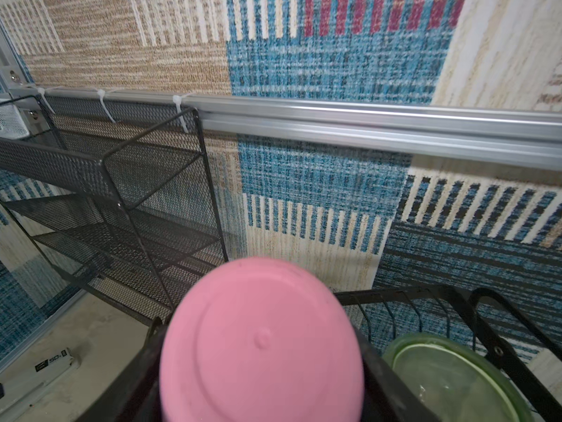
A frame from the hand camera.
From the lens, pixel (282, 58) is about 25 cm away.
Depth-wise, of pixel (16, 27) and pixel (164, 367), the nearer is pixel (164, 367).
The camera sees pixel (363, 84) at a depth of 25 cm.
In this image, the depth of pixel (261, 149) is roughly 32 cm.
